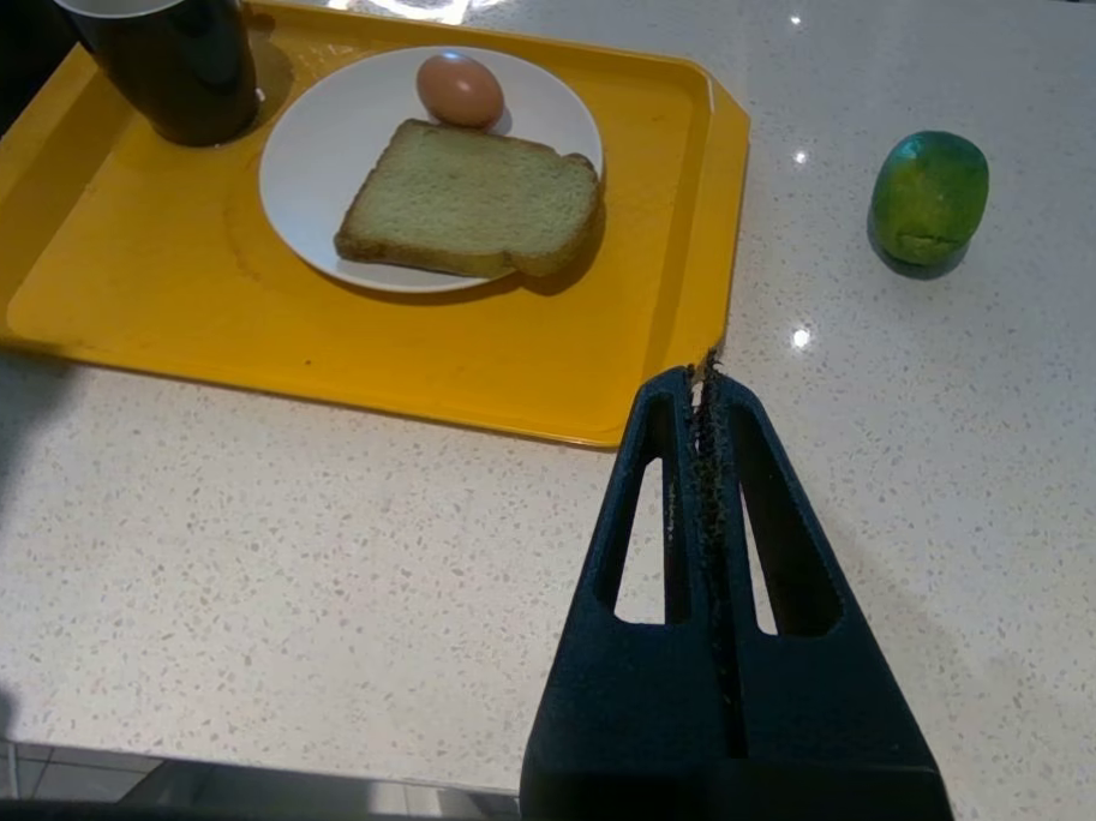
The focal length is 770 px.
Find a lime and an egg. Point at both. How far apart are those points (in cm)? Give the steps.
Lime: pixel (933, 178), depth ≈ 41.6 cm
Egg: pixel (457, 85), depth ≈ 46.2 cm
Difference across the image ≈ 27.8 cm
Depth difference = 46.2 − 41.6 = 4.6 cm
Straight-line distance = √(difference across the image² + depth difference²) = √(27.8² + 4.6²) = 28.2 cm
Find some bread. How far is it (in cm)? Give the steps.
Location: (474, 205)
Edge pixels: (361, 187), (594, 217)
Size in the image = √((594 − 361)² + (217 − 187)²) = 235 px
True size ≈ 13.8 cm
Depth = focal length × true size / size in the image = 770 × 13.8 / 235 = 45.2 cm
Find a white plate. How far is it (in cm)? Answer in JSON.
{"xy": [330, 136], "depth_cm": 47.4}
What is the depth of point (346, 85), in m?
0.491
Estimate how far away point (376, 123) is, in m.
0.482
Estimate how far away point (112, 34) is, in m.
0.400
